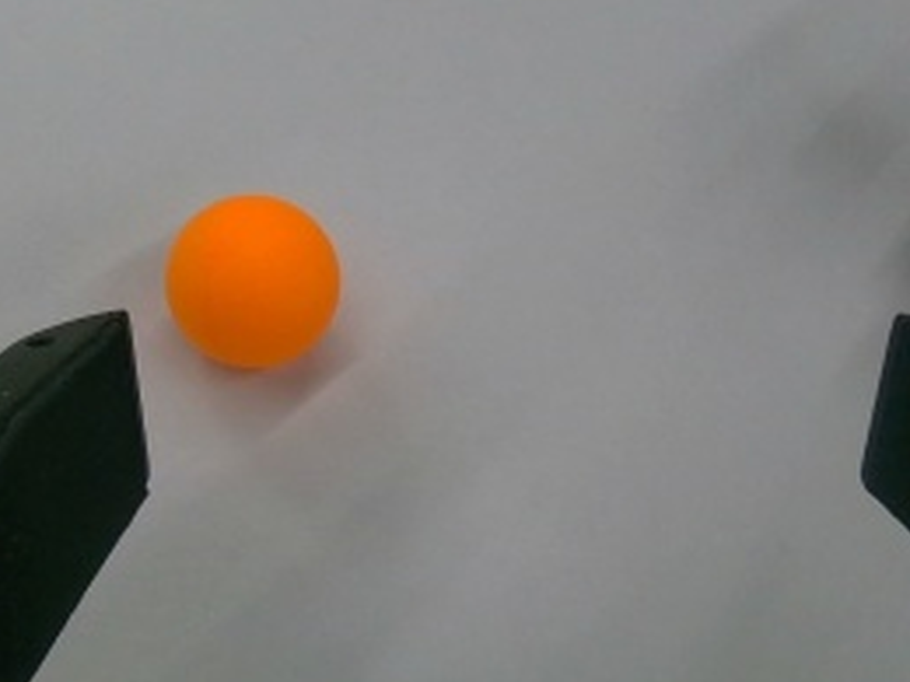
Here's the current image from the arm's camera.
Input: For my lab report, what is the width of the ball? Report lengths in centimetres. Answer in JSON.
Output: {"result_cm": 3.9}
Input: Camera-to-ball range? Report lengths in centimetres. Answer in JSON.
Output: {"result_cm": 16.4}
